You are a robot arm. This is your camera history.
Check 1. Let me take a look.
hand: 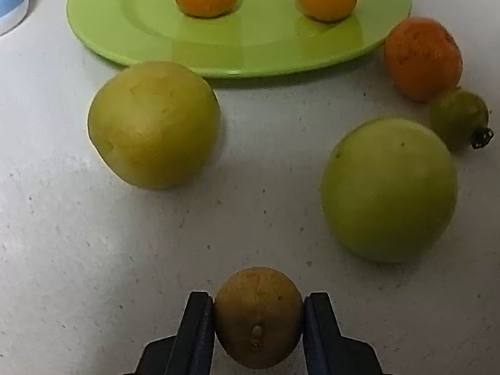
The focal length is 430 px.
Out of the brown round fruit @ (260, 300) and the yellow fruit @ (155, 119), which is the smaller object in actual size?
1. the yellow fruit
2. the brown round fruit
2. the brown round fruit

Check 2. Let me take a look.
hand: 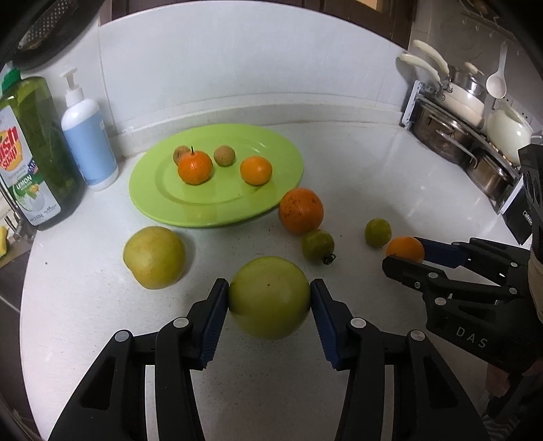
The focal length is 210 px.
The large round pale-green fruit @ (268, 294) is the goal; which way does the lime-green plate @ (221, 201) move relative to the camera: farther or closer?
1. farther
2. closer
2. closer

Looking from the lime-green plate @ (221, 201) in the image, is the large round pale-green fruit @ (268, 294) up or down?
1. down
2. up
1. down

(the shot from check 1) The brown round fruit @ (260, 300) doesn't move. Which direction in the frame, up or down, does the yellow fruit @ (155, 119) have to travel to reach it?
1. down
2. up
1. down

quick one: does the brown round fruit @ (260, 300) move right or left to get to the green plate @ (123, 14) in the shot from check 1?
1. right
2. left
2. left

